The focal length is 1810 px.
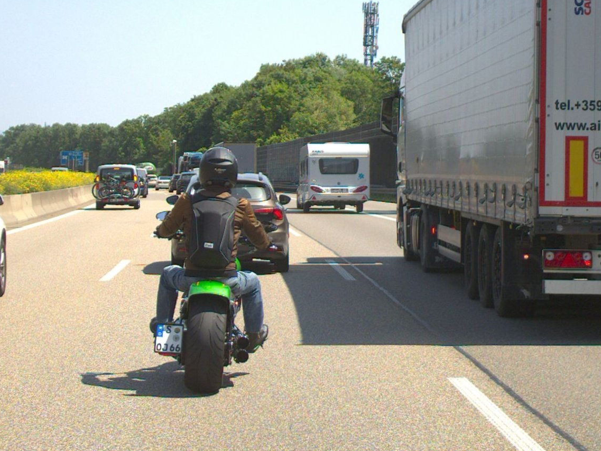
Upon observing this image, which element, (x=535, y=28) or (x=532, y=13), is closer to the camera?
(x=535, y=28)

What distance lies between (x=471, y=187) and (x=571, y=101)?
271 inches

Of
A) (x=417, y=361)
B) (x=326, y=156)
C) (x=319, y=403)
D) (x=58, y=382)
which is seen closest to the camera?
(x=319, y=403)

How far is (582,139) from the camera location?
1547 centimetres

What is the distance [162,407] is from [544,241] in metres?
6.93

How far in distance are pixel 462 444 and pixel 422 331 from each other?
6990 mm

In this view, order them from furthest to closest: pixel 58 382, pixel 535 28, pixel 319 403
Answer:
pixel 535 28 > pixel 58 382 > pixel 319 403

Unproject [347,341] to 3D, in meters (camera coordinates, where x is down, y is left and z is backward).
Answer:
(1.02, -0.42, -16.18)

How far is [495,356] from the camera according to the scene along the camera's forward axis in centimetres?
1511

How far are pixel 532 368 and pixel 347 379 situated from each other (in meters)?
1.65

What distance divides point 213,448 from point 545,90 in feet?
22.2

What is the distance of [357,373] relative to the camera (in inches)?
534

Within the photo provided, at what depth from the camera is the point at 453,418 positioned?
11093mm

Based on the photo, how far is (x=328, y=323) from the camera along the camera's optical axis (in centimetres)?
1800

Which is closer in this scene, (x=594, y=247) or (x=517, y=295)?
(x=594, y=247)

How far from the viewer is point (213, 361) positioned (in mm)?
11451

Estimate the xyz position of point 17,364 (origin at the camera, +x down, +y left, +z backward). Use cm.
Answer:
(107, 221, -1407)

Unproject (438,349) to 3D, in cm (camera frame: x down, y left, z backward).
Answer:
(105, -118, -1543)

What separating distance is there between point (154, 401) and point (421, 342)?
4.70 metres

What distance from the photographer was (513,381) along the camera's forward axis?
509 inches

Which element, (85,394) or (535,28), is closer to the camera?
(85,394)

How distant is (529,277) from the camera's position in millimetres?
17835

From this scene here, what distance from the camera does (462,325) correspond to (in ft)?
58.7
